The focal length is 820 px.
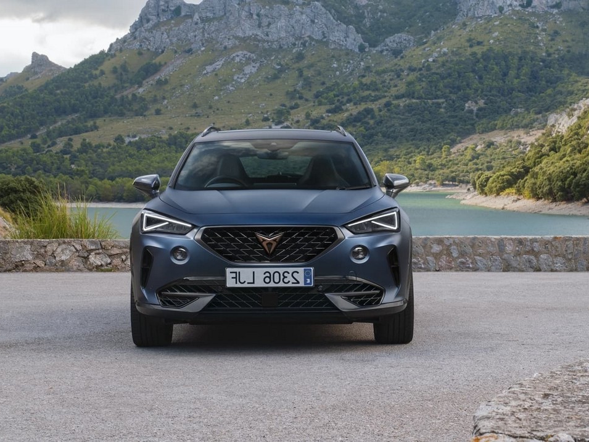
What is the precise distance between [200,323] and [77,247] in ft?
27.5

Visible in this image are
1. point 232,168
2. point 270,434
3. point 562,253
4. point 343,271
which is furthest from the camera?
point 562,253

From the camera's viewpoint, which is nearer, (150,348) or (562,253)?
(150,348)

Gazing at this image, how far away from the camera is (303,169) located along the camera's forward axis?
286 inches

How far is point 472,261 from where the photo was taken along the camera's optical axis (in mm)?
13865

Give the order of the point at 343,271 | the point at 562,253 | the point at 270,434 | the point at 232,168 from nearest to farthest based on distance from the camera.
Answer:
the point at 270,434 < the point at 343,271 < the point at 232,168 < the point at 562,253

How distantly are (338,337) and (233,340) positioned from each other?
2.76 ft

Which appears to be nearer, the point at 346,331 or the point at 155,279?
the point at 155,279

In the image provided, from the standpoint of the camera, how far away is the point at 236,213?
5.48 m

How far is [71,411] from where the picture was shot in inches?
154

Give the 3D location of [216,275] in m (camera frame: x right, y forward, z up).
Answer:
(-0.51, 5.39, -0.36)

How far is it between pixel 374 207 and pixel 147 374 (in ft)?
6.40

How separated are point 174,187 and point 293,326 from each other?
6.03 feet

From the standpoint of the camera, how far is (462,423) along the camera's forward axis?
3672mm

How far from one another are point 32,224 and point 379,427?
456 inches

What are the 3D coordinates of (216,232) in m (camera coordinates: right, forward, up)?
(-0.52, 5.45, -0.08)

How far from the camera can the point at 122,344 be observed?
614cm

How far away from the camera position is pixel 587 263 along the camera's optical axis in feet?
45.3

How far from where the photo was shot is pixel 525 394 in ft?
11.0

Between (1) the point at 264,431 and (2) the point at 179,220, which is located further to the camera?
(2) the point at 179,220

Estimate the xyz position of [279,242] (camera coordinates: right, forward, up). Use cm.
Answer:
(-10, 544, -14)

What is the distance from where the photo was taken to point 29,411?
3924 mm

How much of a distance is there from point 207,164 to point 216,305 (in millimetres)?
1565
